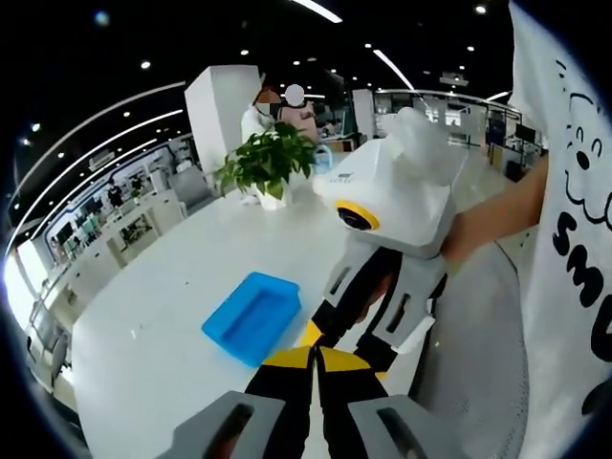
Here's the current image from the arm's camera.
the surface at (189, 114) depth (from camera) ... 255.1 cm.
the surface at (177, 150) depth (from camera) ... 375.8 cm.
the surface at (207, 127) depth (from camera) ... 258.2 cm.
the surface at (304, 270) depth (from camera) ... 47.3 cm.
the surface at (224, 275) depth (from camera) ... 49.8 cm.
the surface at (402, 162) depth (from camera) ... 8.5 cm.
